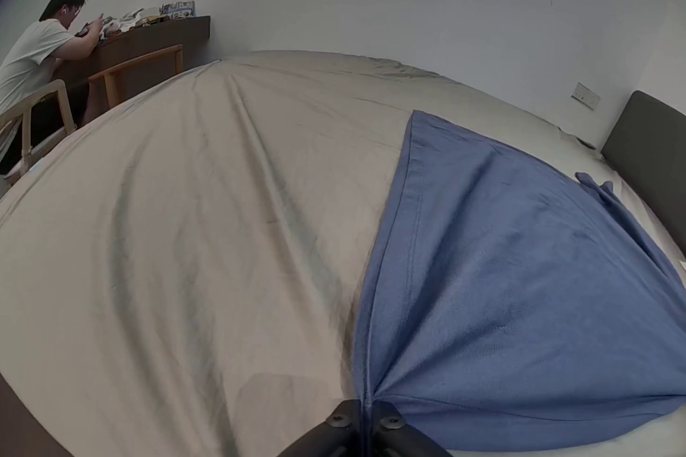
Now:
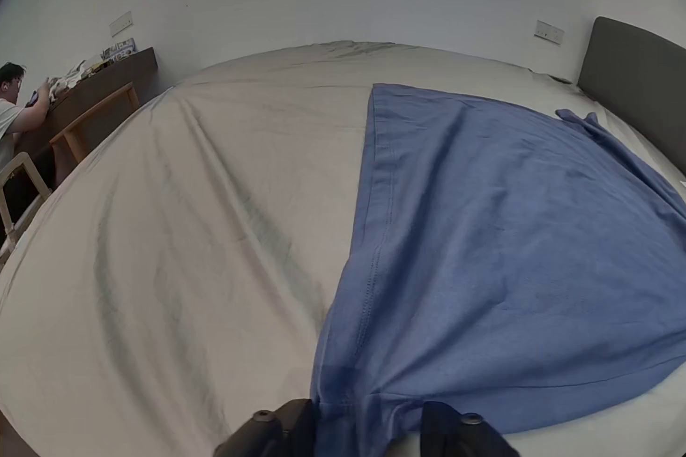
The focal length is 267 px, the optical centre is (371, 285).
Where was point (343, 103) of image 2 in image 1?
[383, 121]
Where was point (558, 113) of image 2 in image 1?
[577, 175]
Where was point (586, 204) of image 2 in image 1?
[586, 264]
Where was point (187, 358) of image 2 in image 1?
[195, 319]
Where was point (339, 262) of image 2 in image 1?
[360, 266]
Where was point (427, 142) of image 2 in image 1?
[454, 176]
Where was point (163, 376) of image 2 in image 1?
[165, 331]
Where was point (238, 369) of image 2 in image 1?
[246, 341]
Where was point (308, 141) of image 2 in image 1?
[346, 148]
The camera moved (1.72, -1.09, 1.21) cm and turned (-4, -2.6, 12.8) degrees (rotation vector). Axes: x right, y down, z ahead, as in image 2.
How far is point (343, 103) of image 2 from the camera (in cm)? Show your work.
Same point in image 1: (383, 121)
Lens distortion: too large to triangulate
Depth by eye ≈ 35.1 cm
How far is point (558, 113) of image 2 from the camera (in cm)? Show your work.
Same point in image 1: (577, 175)
Lens distortion: too large to triangulate
Depth by eye ≈ 44.0 cm
